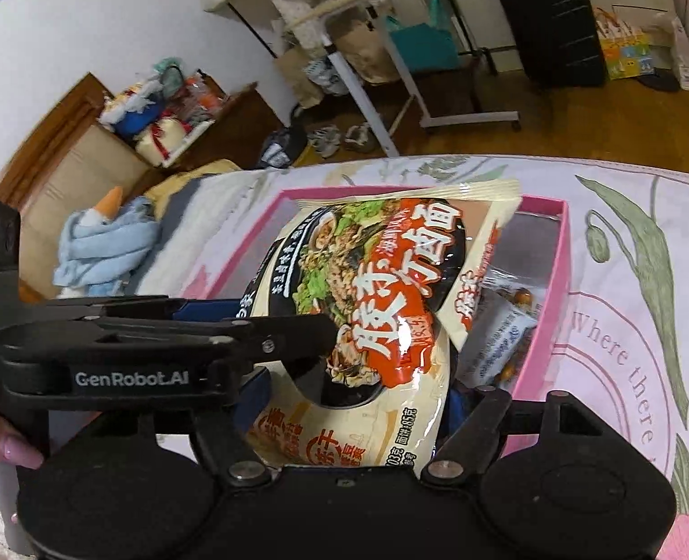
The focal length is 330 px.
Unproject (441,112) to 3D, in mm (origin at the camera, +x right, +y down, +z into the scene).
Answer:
(382, -669, 1186)

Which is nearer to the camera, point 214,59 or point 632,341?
point 632,341

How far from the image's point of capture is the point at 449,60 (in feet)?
3.737

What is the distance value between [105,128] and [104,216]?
45.4 cm

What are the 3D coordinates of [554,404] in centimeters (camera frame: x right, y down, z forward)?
(5.8, 3.4, 7.5)

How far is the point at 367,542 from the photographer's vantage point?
3.9 cm

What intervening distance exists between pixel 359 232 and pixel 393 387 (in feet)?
0.256

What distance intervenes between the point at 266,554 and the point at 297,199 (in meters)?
0.354

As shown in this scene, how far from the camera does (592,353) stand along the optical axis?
0.671ft

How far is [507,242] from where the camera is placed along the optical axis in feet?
0.765

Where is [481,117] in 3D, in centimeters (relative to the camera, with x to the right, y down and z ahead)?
(49.4, -59.9, 105.6)

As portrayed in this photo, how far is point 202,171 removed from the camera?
3.301ft

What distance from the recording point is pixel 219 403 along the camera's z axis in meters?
0.092

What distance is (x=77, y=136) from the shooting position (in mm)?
895

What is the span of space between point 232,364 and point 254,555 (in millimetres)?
69

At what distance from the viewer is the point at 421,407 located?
0.107 m

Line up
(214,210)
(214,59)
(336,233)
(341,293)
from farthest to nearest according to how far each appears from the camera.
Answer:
(214,59)
(214,210)
(336,233)
(341,293)

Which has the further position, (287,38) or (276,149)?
(287,38)

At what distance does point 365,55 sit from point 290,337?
1.441m

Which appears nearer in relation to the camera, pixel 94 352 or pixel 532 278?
pixel 94 352

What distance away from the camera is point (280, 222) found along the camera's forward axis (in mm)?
370

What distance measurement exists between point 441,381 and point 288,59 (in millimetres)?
1758

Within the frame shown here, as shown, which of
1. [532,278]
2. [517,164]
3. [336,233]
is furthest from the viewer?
[517,164]
